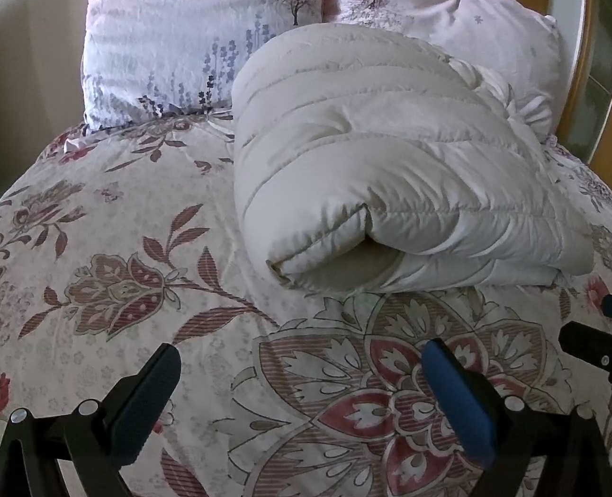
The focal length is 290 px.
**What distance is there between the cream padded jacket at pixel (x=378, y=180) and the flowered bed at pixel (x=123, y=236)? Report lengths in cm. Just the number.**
19.0

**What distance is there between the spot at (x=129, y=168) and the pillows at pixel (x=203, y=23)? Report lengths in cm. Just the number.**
22.8

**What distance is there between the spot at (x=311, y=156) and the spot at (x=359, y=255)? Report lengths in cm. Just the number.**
4.8

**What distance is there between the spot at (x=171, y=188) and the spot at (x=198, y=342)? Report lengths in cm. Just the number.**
16.2

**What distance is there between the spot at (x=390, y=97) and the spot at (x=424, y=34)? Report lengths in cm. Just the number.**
33.2

